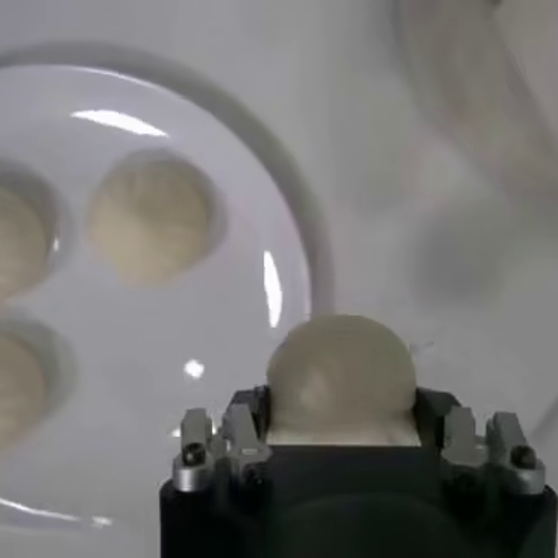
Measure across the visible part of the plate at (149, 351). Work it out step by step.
True size ≈ 32.6 cm
Opposite edges: (68, 67), (68, 526)
Size in pixels = 526 - 67 = 459 px
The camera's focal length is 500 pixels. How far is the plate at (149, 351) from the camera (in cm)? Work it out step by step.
Distance = focal length × true size / size in pixels = 500 × 32.6 / 459 = 35.5 cm
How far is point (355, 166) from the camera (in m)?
0.394
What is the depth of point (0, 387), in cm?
31.8
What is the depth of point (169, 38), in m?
0.351
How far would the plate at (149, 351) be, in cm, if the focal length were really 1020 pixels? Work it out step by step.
Distance = focal length × true size / size in pixels = 1020 × 32.6 / 459 = 72.4 cm
